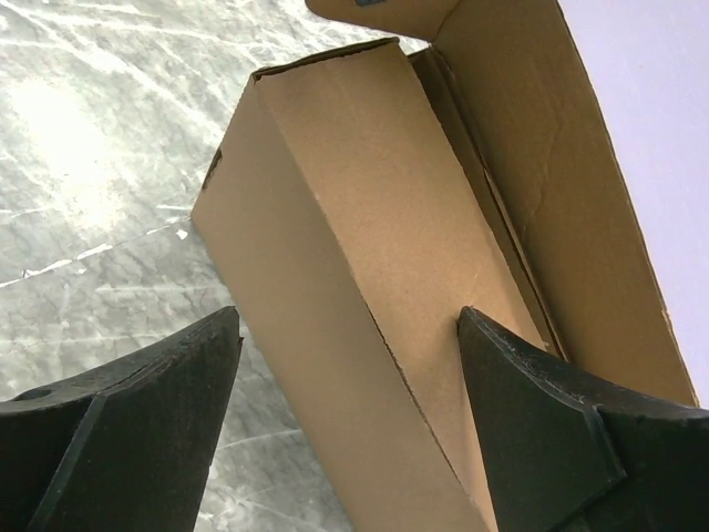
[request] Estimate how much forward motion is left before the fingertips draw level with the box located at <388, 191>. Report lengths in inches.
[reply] 1.2in.
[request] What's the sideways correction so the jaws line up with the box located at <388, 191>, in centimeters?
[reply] 1.4cm to the right.
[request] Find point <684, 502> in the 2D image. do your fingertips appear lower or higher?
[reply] Higher.
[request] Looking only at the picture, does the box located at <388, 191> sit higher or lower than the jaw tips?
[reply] Higher.
